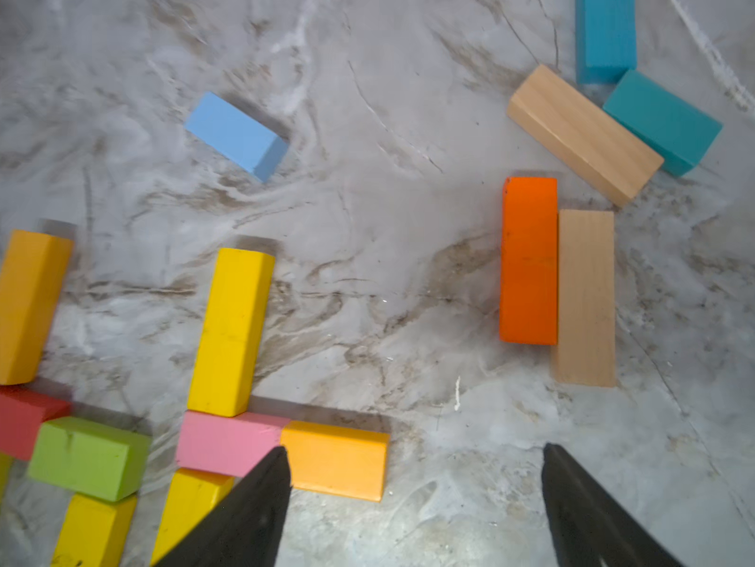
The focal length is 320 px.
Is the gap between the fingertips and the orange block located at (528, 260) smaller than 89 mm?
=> no
